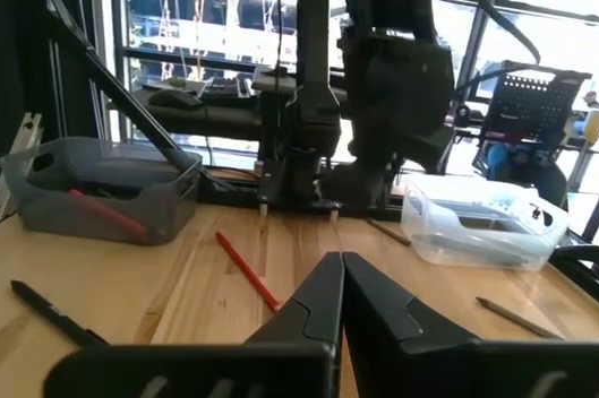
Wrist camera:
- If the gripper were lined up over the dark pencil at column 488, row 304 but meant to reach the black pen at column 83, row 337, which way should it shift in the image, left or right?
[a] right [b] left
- [b] left
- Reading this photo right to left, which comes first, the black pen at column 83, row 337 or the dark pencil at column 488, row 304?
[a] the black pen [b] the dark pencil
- [b] the dark pencil
